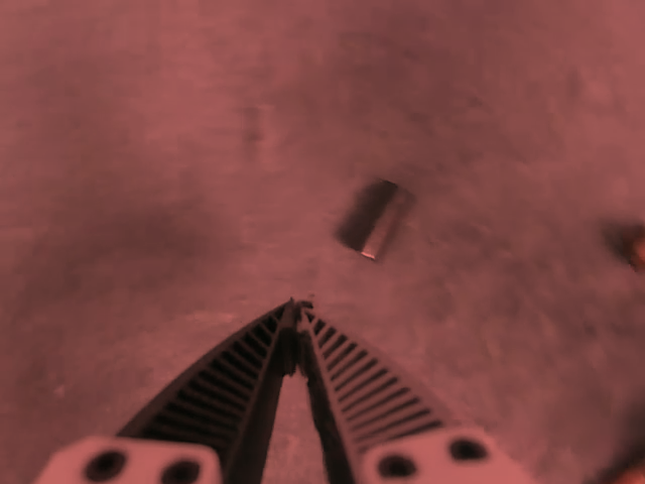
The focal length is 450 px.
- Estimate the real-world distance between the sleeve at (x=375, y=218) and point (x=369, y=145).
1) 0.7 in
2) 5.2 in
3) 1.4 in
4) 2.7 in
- 3
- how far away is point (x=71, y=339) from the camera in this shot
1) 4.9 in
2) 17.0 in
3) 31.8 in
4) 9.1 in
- 4
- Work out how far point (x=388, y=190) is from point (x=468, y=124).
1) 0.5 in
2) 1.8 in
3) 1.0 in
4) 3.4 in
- 2
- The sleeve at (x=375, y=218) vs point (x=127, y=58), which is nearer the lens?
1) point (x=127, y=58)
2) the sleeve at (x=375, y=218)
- 2
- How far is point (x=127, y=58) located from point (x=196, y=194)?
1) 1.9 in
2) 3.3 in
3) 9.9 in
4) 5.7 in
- 2
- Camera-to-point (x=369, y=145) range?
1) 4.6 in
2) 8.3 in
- 2
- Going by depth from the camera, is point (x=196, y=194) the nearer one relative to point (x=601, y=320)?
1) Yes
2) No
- 2
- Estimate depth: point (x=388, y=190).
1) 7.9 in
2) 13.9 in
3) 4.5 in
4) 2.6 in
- 1
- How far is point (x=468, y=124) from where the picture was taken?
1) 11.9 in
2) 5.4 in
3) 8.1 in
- 3
